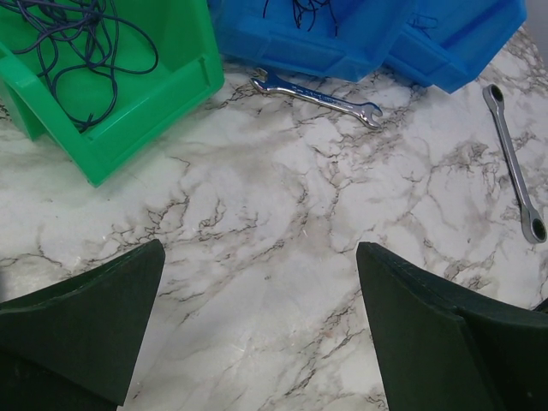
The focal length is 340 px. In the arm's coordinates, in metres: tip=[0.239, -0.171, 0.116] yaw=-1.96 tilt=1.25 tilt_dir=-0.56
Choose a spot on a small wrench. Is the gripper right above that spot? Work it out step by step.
Small wrench: pixel (317, 95)
Going straight down, the gripper lands at: (203, 279)
Error right in the picture ≈ 0.097 m
Error up in the picture ≈ 0.180 m
Picture right, in the arm's axes = (cos(yaw), sin(yaw)) = (cos(-1.96), sin(-1.96)) = (-0.379, -0.925)
Picture up, in the arm's axes = (-sin(yaw), cos(yaw)) = (0.925, -0.379)
Move = error right · picture right + error up · picture up = 0.097 · (-0.379, -0.925) + 0.180 · (0.925, -0.379) = (0.130, -0.158) m
Target = tip + move = (0.239, -0.171) + (0.130, -0.158) = (0.369, -0.329) m
Length of the move = √(0.130² + (-0.158)²) = 0.205 m
Lined up (within 0.02 m)? 0.205 ≥ 0.02, so no
